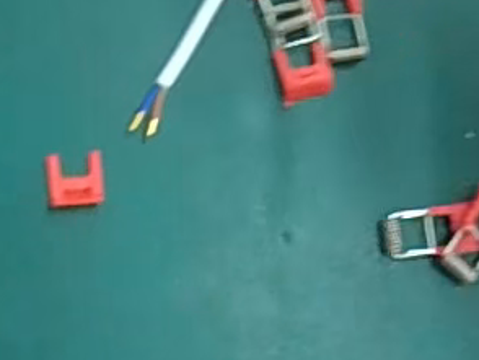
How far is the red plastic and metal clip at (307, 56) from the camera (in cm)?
34.4
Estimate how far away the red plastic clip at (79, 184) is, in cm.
32.9
